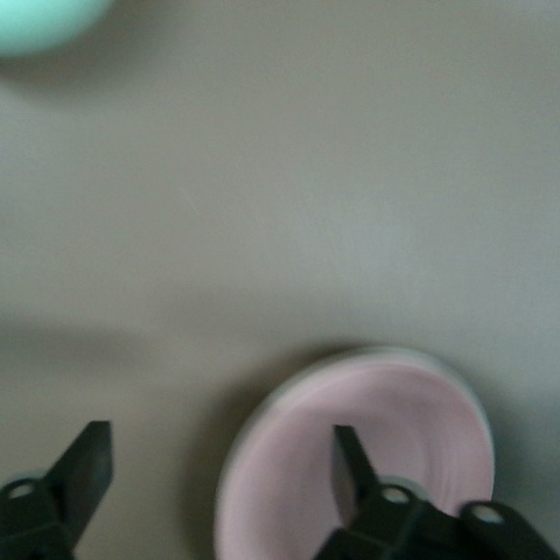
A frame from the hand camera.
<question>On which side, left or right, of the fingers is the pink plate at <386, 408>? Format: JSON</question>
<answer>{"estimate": "right"}</answer>
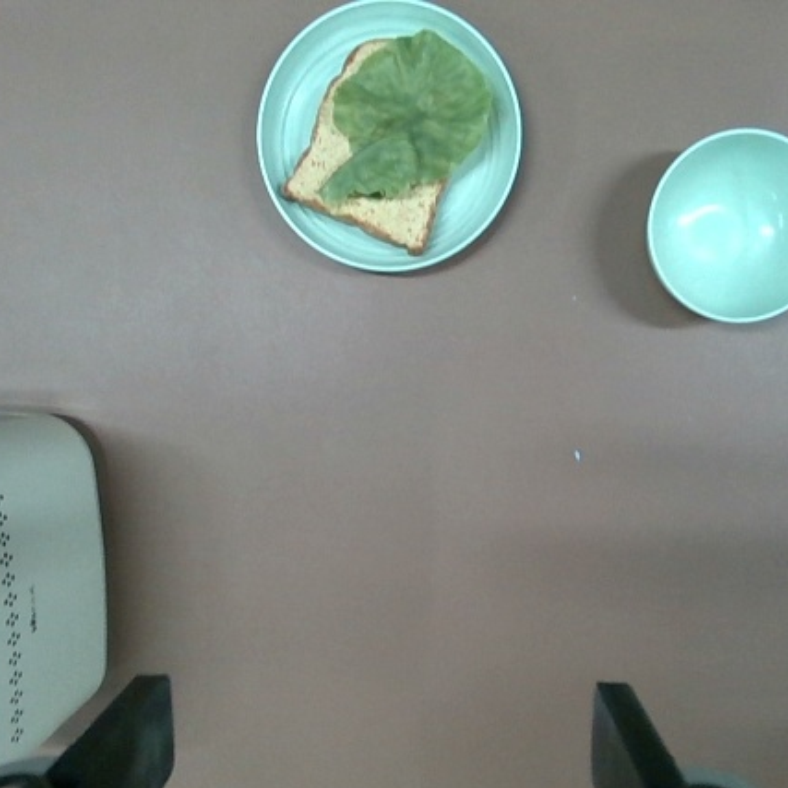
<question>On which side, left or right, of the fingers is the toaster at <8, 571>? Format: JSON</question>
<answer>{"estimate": "left"}</answer>
